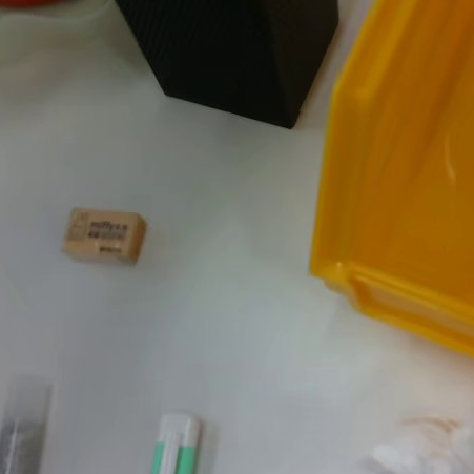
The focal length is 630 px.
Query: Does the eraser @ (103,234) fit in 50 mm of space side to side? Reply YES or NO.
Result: YES
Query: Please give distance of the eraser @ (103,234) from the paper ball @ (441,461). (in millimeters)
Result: 170
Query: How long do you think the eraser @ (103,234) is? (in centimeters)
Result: 3.3
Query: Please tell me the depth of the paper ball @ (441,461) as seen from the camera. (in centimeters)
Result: 23.9
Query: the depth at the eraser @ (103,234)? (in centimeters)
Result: 28.3
